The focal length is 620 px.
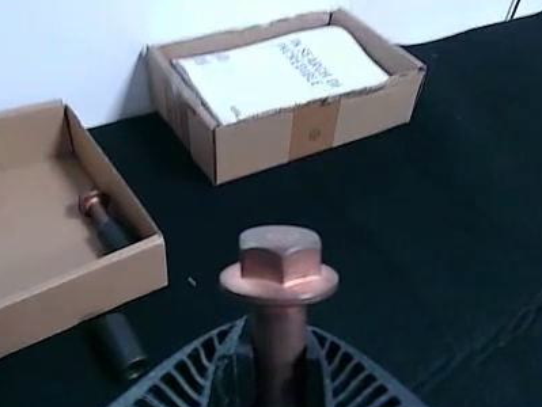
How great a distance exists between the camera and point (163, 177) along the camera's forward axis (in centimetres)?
35.8

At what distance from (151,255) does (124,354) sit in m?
0.04

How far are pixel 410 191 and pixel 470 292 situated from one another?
82mm

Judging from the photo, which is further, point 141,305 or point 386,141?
point 386,141

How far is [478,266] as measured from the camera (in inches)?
13.92

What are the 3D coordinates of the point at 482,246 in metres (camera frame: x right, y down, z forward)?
(0.128, 0.026, 0.366)

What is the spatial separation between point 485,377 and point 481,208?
12.7cm

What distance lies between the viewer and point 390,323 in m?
0.32

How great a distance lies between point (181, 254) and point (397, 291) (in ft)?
0.39

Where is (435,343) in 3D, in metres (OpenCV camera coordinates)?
(0.085, 0.073, 0.311)

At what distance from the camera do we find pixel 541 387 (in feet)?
0.98

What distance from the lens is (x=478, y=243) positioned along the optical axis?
0.37 m

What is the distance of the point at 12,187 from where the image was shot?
12.27 inches

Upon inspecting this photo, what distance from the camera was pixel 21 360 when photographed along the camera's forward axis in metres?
0.26

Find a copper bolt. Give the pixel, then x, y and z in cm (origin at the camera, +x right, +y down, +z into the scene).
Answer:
[277,371], at (0.1, 2.8, 10.2)

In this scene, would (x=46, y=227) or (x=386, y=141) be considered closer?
(x=46, y=227)

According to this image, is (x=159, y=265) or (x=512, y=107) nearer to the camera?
(x=159, y=265)

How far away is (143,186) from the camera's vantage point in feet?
1.15
